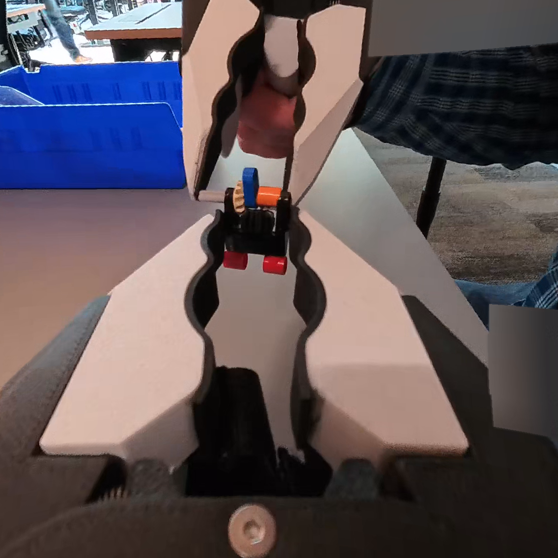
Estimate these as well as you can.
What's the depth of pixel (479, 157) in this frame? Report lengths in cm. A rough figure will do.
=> 32
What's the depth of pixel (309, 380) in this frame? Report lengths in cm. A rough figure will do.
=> 7
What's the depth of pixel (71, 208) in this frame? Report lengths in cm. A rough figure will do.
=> 42
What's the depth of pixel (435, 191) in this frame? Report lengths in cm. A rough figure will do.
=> 78
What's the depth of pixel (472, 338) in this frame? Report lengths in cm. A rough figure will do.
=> 29
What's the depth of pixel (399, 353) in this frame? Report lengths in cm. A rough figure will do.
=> 8
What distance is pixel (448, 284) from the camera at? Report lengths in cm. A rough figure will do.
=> 33
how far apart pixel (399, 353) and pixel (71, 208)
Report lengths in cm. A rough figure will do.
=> 44
